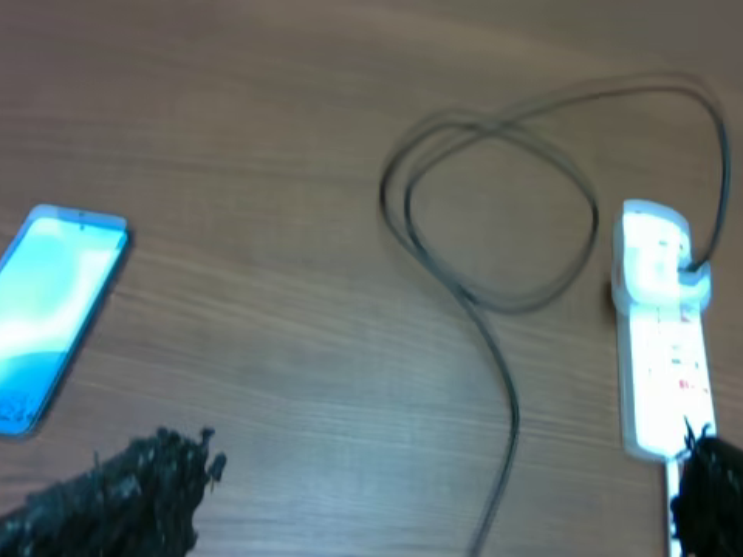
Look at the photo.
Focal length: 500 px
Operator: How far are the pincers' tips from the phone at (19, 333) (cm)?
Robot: 38.1
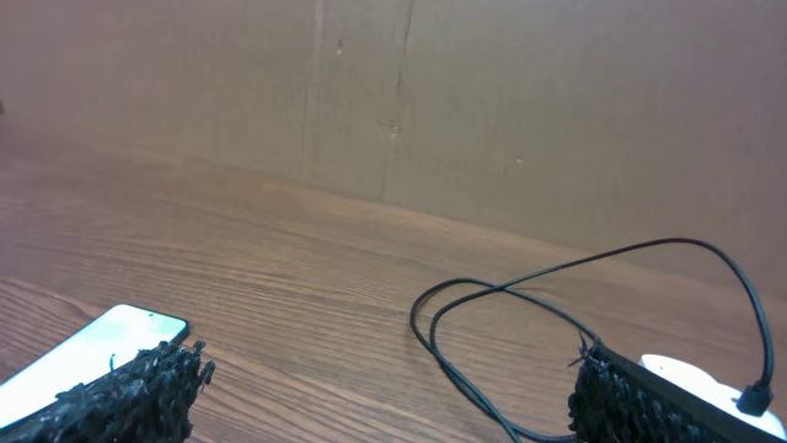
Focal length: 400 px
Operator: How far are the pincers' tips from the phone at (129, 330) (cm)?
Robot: 32.1
